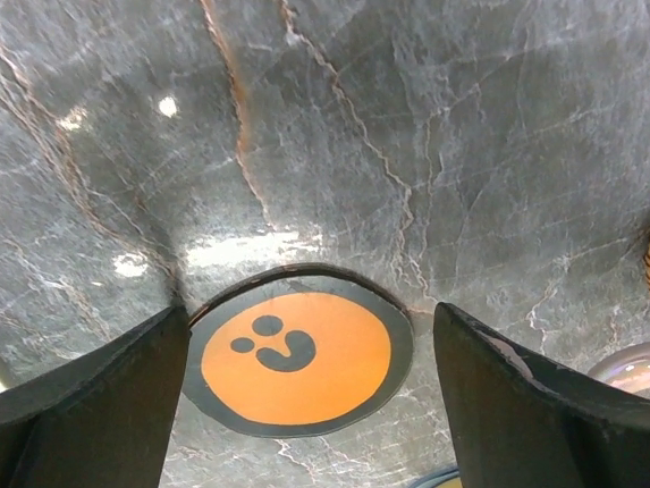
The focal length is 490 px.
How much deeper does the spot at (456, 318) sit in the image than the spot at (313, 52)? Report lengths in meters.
0.024 metres
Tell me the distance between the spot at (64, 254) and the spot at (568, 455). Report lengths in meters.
0.122 metres
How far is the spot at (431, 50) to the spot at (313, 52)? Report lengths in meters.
0.025 metres
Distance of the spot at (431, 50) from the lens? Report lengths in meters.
0.105 metres
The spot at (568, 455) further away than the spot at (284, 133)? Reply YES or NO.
NO
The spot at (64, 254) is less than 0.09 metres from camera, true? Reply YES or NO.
NO
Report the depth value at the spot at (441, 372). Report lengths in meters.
0.137 metres
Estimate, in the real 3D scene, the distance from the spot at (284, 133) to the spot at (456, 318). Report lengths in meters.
0.063 metres
